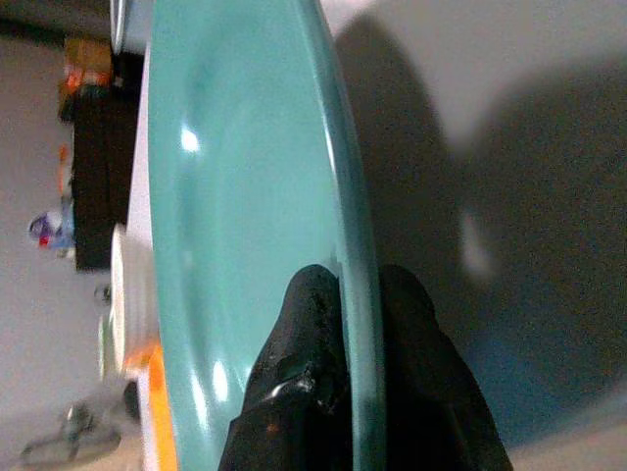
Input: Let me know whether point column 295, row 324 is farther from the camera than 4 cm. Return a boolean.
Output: True
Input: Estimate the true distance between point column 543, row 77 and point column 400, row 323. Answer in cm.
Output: Around 6.8 cm.
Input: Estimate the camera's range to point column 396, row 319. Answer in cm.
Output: Around 7.1 cm.
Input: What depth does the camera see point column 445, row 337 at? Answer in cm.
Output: Around 7.1 cm.
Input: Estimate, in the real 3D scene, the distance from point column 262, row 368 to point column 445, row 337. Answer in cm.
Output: Around 3.3 cm.
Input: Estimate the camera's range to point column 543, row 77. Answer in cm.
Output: Around 9.2 cm.
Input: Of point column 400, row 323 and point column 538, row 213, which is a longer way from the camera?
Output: Point column 538, row 213.
